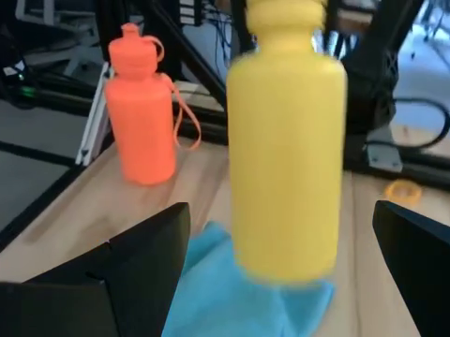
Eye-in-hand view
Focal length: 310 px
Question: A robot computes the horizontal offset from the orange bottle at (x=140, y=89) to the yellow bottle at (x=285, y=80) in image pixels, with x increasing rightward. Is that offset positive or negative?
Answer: positive

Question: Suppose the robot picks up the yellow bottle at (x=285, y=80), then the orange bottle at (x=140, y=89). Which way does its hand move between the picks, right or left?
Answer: left

